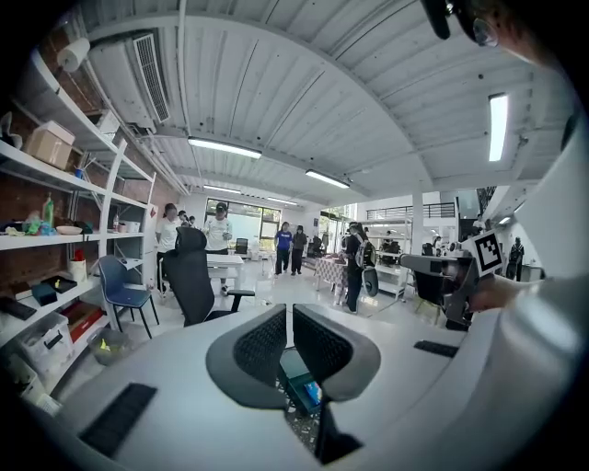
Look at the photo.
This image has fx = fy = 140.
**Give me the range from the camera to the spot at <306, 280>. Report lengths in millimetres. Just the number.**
3744

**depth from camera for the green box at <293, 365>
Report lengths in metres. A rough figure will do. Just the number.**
0.39

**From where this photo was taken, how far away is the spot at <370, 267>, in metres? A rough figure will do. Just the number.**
1.90

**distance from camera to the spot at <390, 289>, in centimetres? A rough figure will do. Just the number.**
266

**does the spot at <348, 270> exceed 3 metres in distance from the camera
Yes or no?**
No

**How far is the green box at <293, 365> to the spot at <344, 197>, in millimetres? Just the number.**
5108

